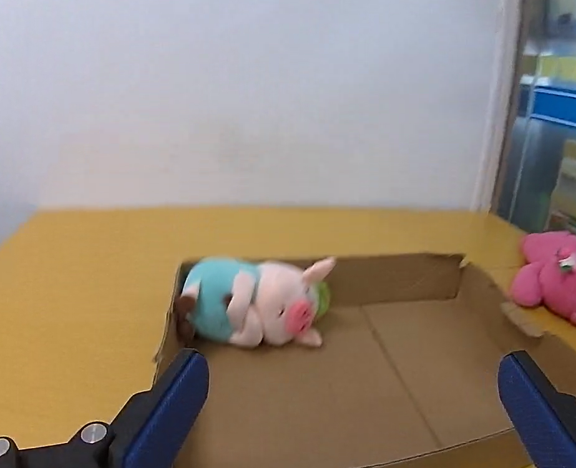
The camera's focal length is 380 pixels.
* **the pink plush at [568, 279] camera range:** 20.3 inches
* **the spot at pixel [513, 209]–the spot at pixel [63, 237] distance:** 52.1 inches
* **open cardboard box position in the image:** [397, 376]
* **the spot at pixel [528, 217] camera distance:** 42.1 inches
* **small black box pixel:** no small black box visible
